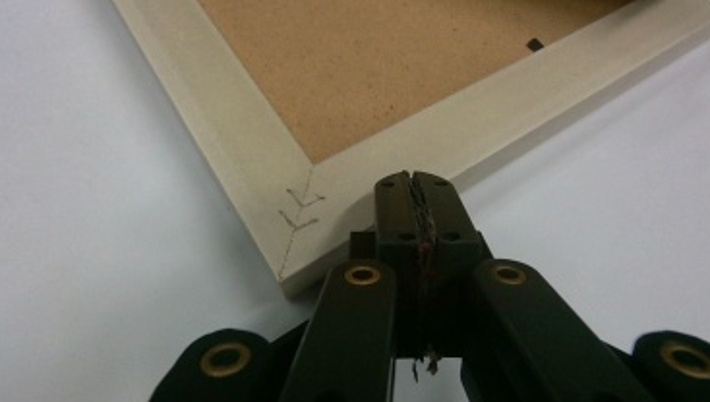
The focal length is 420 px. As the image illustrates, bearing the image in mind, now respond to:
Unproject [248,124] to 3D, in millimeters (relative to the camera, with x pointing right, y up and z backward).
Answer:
(-35, 25, -138)

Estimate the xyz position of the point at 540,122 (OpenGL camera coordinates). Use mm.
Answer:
(65, 27, -144)

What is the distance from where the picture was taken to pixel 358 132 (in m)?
0.15

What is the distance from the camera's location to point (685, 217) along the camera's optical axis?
145mm

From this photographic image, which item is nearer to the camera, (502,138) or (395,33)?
(502,138)

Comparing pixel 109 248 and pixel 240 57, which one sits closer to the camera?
pixel 109 248

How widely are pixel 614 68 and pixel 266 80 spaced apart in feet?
0.44

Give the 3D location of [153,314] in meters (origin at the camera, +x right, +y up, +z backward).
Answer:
(-0.056, -0.032, -0.119)

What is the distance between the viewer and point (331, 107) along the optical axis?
0.503ft

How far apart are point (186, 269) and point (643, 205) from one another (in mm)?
156

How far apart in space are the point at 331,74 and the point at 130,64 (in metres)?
0.08

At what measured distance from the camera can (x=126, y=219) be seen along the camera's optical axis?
0.431 feet

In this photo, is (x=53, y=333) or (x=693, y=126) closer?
(x=53, y=333)

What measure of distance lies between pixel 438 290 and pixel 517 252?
68mm

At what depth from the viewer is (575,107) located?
150 mm

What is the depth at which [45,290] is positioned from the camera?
12.0cm

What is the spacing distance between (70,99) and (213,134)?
61mm

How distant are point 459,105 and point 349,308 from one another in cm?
9.7

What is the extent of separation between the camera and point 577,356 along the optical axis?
54 millimetres

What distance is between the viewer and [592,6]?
18.5 centimetres

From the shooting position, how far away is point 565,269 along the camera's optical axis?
0.440ft
